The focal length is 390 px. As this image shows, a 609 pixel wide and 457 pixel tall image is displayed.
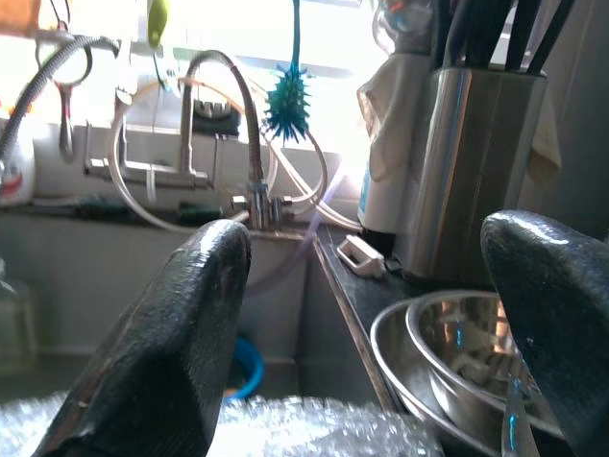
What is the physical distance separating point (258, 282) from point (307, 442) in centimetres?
44.6

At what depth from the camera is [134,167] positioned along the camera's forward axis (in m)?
0.553

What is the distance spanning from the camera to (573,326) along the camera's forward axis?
0.068 meters

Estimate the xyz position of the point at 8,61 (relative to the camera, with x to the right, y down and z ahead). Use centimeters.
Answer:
(-45.8, -25.7, 58.5)

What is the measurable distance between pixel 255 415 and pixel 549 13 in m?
0.472

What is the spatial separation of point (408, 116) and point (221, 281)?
0.451 meters

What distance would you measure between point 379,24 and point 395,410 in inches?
18.49

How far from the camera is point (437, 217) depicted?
1.338ft

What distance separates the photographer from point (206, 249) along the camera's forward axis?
0.241 ft

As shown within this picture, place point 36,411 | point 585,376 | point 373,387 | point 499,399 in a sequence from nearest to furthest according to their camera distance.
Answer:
point 585,376, point 36,411, point 499,399, point 373,387

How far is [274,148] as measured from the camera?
0.538 meters

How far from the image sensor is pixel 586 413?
0.220 feet

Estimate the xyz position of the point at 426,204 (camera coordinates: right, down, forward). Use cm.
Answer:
(13.2, -2.7, 41.4)

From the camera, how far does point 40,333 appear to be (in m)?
0.579

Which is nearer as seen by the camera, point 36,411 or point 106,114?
point 36,411

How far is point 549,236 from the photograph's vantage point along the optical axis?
0.076 m

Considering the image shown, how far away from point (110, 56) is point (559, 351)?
67.1 centimetres

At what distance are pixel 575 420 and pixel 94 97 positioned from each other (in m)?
0.683

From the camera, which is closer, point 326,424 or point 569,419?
point 569,419

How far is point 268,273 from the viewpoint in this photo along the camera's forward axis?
0.596 meters

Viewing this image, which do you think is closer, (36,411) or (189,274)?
(189,274)

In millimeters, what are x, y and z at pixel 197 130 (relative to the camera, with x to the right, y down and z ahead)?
(-165, -153, 590)

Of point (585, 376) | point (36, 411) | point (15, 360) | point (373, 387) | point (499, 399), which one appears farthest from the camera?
point (15, 360)
